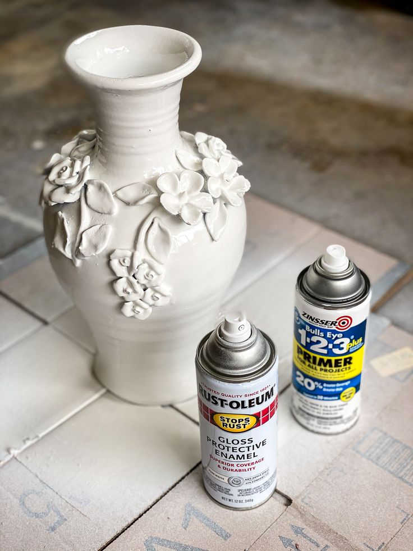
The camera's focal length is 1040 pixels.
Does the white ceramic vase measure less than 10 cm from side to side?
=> no
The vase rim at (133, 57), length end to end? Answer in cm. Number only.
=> 12.1
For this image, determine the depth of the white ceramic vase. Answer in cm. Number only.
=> 88.9
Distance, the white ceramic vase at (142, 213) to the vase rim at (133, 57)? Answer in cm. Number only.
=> 14.6
